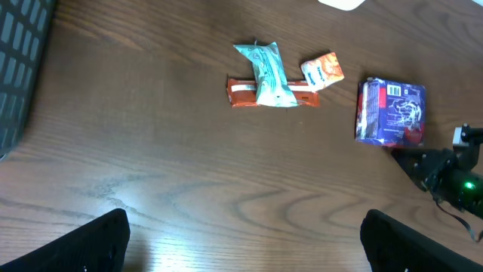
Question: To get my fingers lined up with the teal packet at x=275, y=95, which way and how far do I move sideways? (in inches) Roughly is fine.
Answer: Right: 2 inches

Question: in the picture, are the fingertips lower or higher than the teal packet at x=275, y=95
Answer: Lower

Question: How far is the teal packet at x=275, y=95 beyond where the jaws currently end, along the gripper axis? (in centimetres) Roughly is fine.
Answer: 30 centimetres

